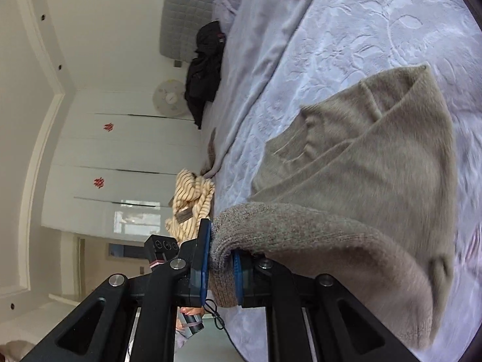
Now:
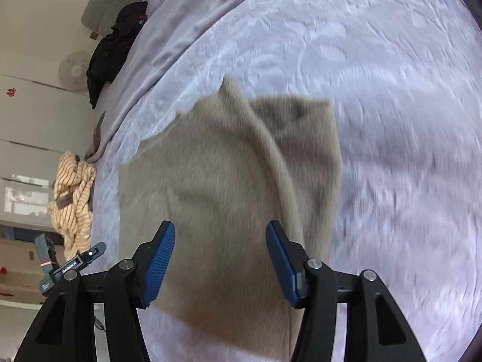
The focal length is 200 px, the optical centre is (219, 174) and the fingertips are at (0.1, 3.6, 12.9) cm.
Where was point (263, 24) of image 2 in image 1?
[344, 11]
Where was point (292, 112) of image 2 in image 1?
[402, 82]
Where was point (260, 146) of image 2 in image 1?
[383, 121]
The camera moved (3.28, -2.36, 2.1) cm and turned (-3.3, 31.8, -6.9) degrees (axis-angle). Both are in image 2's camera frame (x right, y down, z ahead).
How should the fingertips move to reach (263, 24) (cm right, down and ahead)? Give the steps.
Same point in image 1: (344, 11)
Lens distortion: too large to triangulate
Depth ≈ 21.0 cm
Right of the camera ≈ 5.8 cm
Down from the camera ≈ -20.3 cm
From the fingertips = (right, down, depth) − fingertips = (5.8, -20.3, 21.0) − (0.1, 3.6, 12.9) = (5.7, -23.9, 8.1) cm
Between the fingers? no
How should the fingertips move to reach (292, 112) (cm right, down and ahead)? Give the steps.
Same point in image 1: (402, 82)
Lens distortion: too large to triangulate
Depth ≈ 16.2 cm
Right of the camera ≈ 6.4 cm
Down from the camera ≈ -5.5 cm
From the fingertips = (right, down, depth) − fingertips = (6.4, -5.5, 16.2) − (0.1, 3.6, 12.9) = (6.3, -9.1, 3.3) cm
Between the fingers? no
